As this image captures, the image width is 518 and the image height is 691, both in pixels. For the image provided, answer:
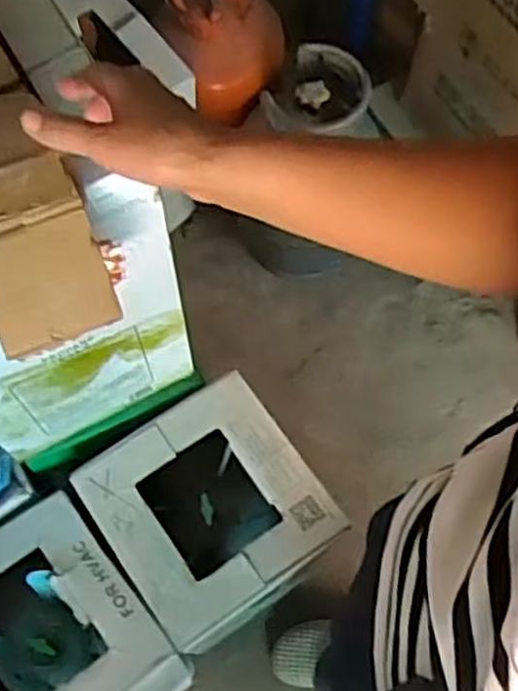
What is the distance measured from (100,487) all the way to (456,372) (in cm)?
79.3

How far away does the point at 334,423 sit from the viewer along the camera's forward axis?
4.607 ft

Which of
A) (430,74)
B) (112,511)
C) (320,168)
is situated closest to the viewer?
(320,168)

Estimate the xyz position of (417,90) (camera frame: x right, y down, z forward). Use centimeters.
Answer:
(24.1, -38.5, 122.1)

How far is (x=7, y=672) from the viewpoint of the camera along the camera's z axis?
2.938 feet

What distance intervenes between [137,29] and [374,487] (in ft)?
2.68

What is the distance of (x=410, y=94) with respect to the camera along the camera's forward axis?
123.7cm

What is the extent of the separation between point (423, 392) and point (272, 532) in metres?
0.64

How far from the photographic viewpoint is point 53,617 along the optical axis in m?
0.95

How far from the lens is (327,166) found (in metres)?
0.45

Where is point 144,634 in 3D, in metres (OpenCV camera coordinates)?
(-0.130, 0.327, 0.848)

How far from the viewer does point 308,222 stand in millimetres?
472

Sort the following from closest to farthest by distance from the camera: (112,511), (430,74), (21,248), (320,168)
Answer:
(320,168) → (21,248) → (112,511) → (430,74)

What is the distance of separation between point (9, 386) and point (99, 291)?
0.775 feet

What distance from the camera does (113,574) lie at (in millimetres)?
879

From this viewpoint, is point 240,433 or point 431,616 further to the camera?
point 240,433

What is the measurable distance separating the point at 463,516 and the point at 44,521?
64.5cm

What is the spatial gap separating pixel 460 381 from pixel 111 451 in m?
0.76

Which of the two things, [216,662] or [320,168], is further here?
[216,662]

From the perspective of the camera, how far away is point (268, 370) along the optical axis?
143.3cm

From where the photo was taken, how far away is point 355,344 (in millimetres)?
1501

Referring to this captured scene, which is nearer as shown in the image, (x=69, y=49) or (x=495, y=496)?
(x=495, y=496)

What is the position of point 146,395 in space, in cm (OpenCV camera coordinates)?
(-13.9, 6.2, 94.4)
